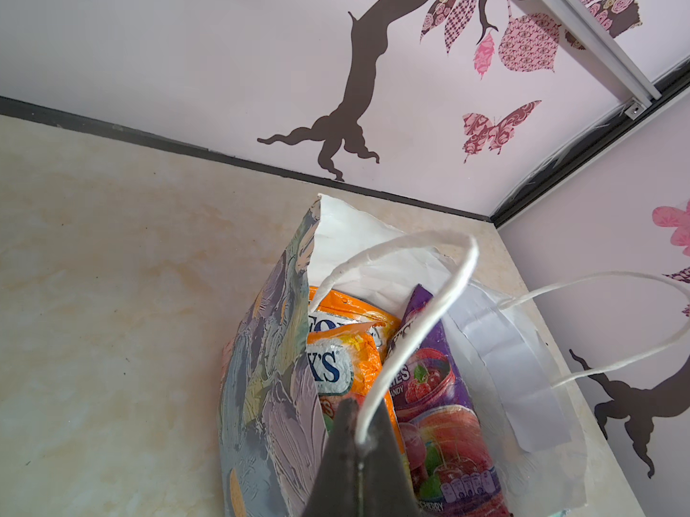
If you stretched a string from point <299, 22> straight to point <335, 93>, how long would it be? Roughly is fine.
12 centimetres

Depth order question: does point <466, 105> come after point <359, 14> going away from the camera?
Yes

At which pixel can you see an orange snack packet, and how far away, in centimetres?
<336, 360>, 23 centimetres

